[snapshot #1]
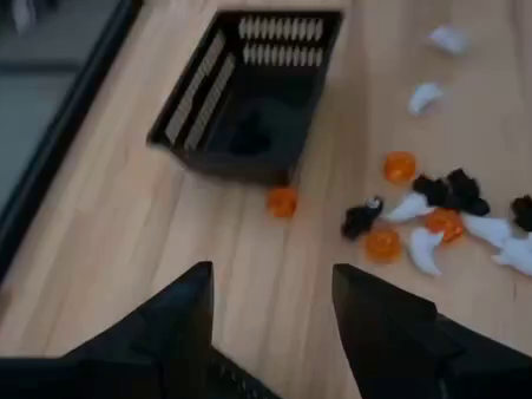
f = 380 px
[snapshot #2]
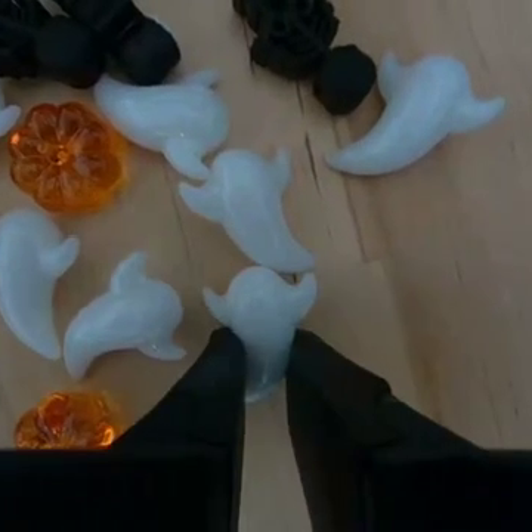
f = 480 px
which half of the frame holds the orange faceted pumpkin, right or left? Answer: left
